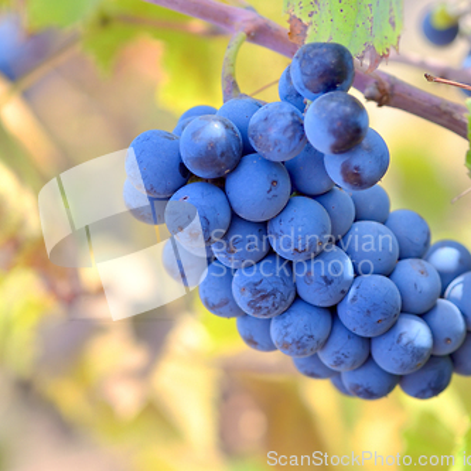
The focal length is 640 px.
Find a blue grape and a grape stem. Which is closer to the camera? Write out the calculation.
Blue grape: at (258, 188), depth ~ 14.0 cm
Grape stem: at (231, 65), depth ~ 16.4 cm
Compare the depths: 14.0 < 16.4
Closer: blue grape
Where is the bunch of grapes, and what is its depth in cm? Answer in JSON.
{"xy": [314, 238], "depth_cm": 14.5}
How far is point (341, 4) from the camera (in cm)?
15.8
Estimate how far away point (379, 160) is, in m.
0.138
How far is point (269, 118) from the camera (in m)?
0.138
